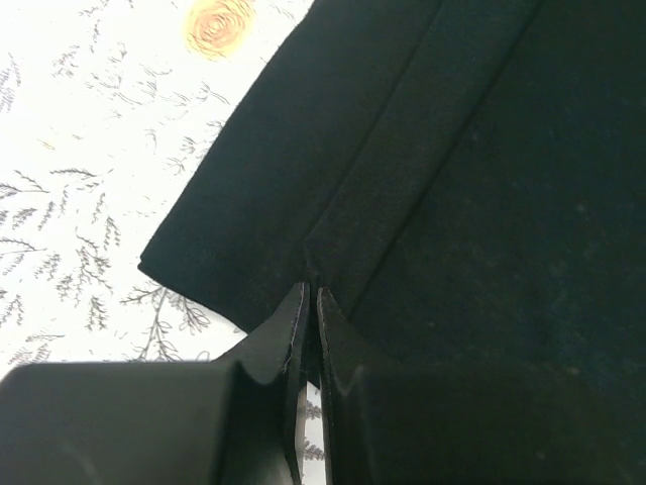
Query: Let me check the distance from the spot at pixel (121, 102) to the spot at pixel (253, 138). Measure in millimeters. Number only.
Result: 80
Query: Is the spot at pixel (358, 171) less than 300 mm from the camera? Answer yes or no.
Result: Yes
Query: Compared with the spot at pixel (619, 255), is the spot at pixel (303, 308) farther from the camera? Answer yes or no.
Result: No
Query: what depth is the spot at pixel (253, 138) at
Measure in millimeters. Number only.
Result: 177
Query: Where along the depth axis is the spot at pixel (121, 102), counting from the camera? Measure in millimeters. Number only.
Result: 201
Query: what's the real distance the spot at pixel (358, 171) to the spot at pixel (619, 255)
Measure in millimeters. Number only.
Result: 108
